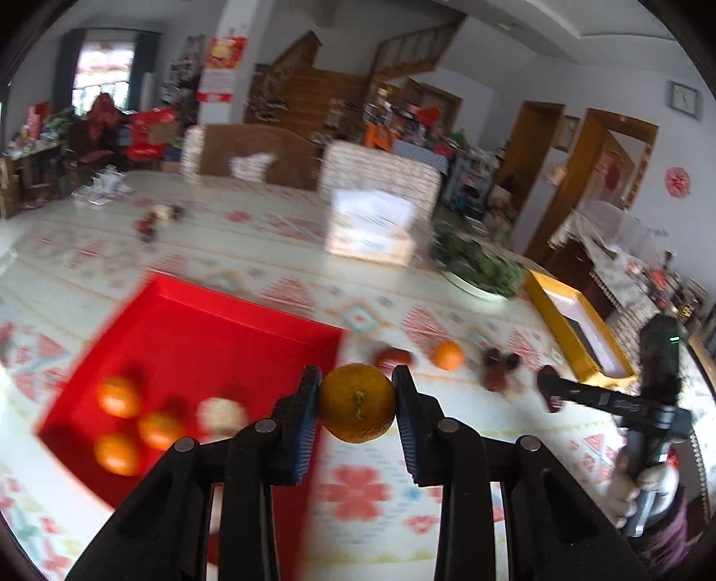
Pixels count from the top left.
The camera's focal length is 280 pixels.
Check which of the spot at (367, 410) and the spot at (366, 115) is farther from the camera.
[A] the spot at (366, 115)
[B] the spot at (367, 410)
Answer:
[A] the spot at (366, 115)
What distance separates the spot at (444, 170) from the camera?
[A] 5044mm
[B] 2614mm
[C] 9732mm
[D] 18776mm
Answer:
[B] 2614mm
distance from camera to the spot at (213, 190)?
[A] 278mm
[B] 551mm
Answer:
[B] 551mm
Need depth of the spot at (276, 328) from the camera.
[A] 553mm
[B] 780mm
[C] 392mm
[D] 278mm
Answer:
[D] 278mm
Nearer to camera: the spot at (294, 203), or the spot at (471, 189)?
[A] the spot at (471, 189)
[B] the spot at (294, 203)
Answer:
[B] the spot at (294, 203)
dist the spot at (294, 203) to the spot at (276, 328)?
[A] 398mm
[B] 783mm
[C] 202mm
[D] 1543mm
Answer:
[A] 398mm
